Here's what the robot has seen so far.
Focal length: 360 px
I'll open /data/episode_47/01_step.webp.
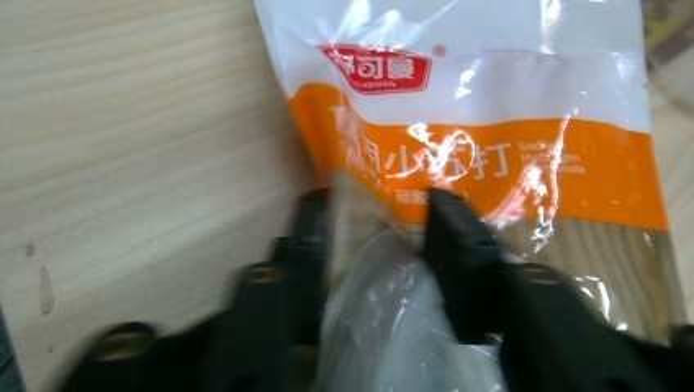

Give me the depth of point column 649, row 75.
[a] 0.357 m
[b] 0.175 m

[b] 0.175 m

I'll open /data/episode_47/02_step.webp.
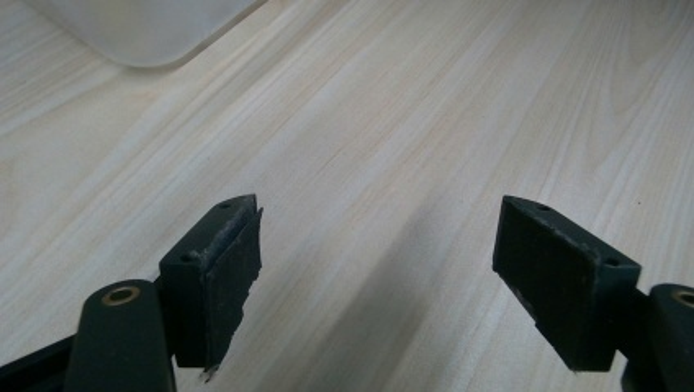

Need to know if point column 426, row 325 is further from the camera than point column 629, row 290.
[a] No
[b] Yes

[b] Yes

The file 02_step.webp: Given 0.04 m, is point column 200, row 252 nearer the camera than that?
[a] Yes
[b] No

[b] No

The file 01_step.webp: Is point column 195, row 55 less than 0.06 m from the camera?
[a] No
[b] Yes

[a] No

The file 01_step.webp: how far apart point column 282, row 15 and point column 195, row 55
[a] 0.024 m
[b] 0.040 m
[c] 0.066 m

[b] 0.040 m

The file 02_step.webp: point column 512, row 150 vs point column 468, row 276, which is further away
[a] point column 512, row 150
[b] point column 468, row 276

[a] point column 512, row 150

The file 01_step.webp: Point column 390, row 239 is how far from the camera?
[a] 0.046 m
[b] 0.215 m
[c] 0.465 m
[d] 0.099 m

[d] 0.099 m

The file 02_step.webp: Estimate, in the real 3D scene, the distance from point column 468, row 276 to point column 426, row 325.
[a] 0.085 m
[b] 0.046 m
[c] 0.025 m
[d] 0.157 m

[c] 0.025 m

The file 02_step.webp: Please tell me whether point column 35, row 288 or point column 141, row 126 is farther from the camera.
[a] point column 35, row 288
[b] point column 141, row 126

[b] point column 141, row 126

